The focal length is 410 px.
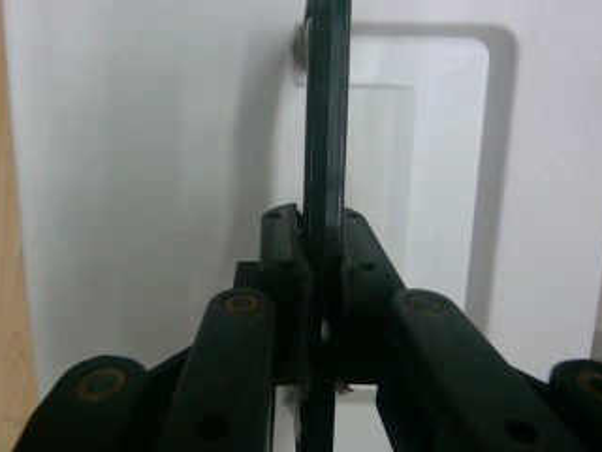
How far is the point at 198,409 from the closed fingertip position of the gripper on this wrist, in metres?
0.07

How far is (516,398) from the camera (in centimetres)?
5.4

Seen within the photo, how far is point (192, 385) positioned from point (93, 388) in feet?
0.05

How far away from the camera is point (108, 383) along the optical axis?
5.7cm

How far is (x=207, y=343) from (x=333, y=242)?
35mm

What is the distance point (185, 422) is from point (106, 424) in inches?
0.40

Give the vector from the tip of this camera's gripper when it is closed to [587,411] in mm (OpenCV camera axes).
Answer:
(36, 16, -58)

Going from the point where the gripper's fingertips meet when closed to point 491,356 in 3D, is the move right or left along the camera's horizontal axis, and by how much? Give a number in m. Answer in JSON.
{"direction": "right", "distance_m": 0.027}

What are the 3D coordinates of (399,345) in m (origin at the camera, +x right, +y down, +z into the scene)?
(0.016, 0.020, 0.068)

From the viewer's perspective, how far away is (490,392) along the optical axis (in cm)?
5.5

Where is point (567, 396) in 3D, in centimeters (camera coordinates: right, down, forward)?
(3.7, 2.3, 5.9)

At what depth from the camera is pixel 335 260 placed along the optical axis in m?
0.09

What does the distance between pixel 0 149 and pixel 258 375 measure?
344 millimetres

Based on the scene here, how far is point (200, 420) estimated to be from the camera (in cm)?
4.9

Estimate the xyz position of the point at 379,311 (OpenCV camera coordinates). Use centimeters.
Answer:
(1.5, 1.6, 7.9)

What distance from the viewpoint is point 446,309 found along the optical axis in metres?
0.07

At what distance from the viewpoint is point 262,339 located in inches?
2.55

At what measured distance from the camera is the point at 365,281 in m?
0.08

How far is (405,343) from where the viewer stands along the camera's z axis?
0.07m
